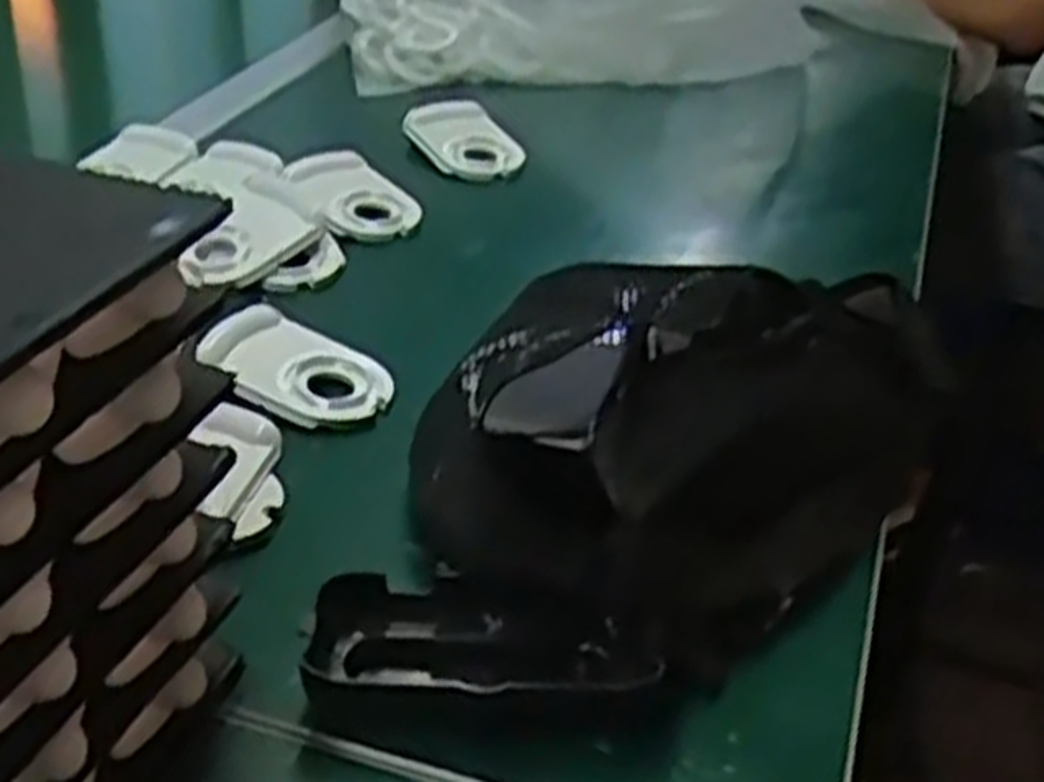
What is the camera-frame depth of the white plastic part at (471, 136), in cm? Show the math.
Edges: (425, 104), (500, 179)
True span across the view ≈ 6.7 cm
Span in the image = sqrt((500 - 425)^2 + (179 - 104)^2) = 106 px
Focal length ≈ 1310 px
Depth = focal length * true span / span in the image = 1310 * 6.7 / 106 = 82.8 cm
